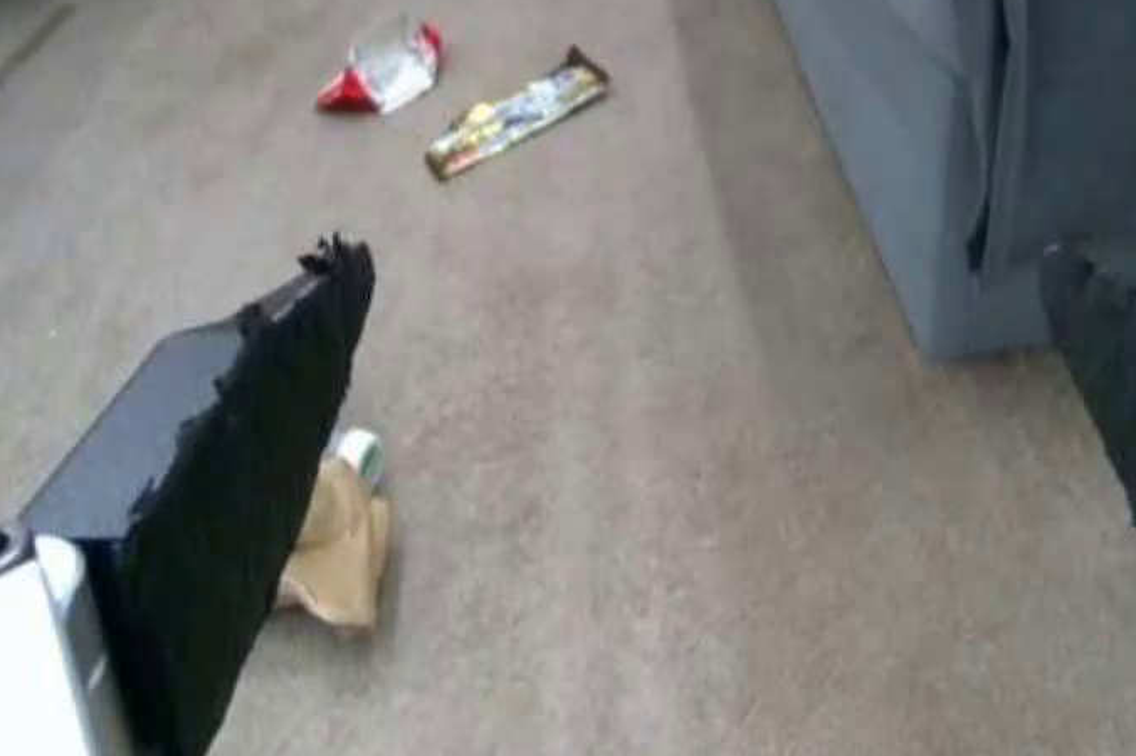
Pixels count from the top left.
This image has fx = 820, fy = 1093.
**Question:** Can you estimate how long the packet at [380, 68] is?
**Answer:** 15.9 centimeters.

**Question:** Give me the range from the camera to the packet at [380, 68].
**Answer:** 96.6 centimeters.

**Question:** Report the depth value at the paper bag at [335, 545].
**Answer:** 49.4 centimeters.

